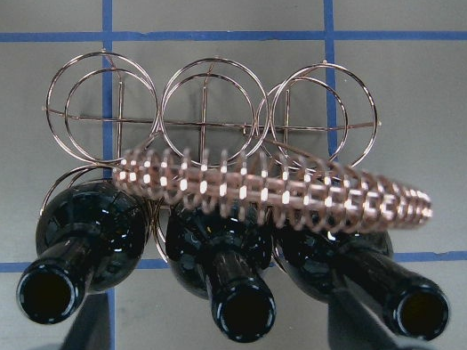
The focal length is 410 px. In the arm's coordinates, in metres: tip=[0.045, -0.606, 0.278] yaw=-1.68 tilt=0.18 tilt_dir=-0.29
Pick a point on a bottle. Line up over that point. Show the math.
Bottle: at (92, 231)
Going straight down, the gripper lands at: (210, 286)
Error right in the picture ≈ -0.063 m
Error up in the picture ≈ 0.022 m
Picture right, in the arm's axes = (cos(yaw), sin(yaw)) = (cos(-1.68), sin(-1.68)) = (-0.109, -0.994)
Picture up, in the arm's axes = (-sin(yaw), cos(yaw)) = (0.994, -0.109)
Move = error right × picture right + error up × picture up = -0.063 × (-0.109, -0.994) + 0.022 × (0.994, -0.109) = (0.029, 0.060) m
New position = tip + move = (0.045, -0.606) + (0.029, 0.060) = (0.074, -0.546) m
Distance to move = √(0.029² + 0.060²) = 0.067 m
Lined up to begin with (within 0.02 m)? 0.067 ≥ 0.02, so no
